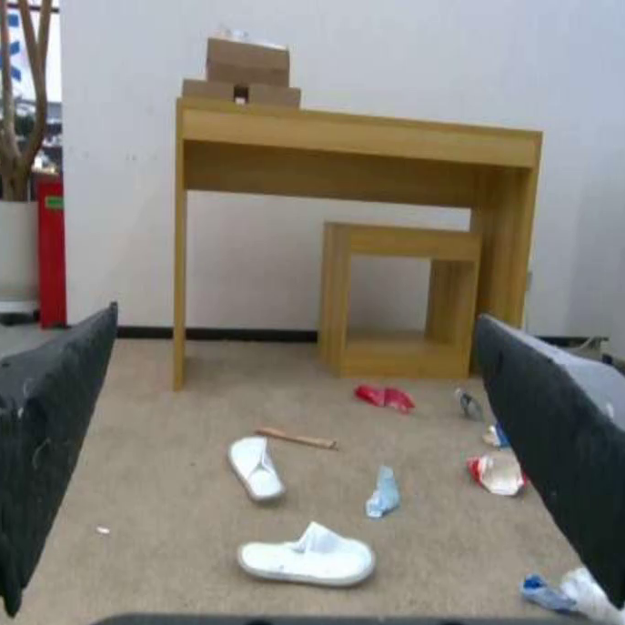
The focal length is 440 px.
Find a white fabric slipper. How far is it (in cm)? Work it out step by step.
Position in the image: (326, 558)
Edges: (243, 545), (374, 559)
Size in the image = √((374 - 243)² + (559 - 545)²) = 132 px
Physical size ≈ 25.6 cm
Depth = focal length × physical size / size in the image = 440 × 25.6 / 132 = 85.3 cm
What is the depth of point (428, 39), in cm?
216.0
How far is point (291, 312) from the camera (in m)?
2.262
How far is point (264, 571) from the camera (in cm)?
82.6
